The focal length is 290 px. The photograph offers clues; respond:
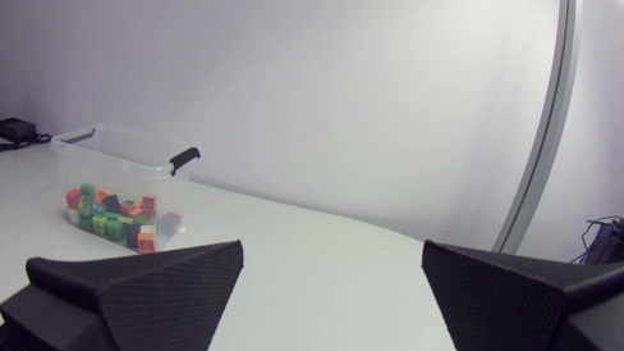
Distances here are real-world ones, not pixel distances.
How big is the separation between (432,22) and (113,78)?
99.9cm

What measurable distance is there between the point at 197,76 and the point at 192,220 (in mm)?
409

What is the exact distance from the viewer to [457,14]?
2.197 feet

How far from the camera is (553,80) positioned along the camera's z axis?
50.4 cm

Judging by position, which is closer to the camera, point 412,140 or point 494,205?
point 412,140

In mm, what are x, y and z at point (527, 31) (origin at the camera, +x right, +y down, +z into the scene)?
(683, -469, 660)

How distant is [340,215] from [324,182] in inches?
4.57

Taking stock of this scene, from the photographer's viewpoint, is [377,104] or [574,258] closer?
[377,104]

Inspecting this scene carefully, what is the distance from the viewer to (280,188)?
842mm

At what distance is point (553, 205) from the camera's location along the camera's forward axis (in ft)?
2.694

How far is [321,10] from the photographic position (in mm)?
691

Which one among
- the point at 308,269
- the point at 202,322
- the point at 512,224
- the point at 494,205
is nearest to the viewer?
the point at 202,322

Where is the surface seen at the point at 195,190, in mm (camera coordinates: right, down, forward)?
(-329, 41, 770)

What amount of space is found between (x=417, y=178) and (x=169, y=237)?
0.676 m

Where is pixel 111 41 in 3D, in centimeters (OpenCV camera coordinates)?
(-66.9, -43.1, 71.4)

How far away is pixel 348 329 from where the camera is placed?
412 mm

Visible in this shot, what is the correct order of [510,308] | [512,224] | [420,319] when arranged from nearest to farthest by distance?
[510,308], [420,319], [512,224]

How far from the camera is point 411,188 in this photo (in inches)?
32.68

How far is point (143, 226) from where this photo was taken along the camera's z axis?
43.0 centimetres

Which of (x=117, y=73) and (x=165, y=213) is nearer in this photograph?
(x=165, y=213)

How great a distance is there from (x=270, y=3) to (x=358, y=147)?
18.74 inches

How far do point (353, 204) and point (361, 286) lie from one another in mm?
342

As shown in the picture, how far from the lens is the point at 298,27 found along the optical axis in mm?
707
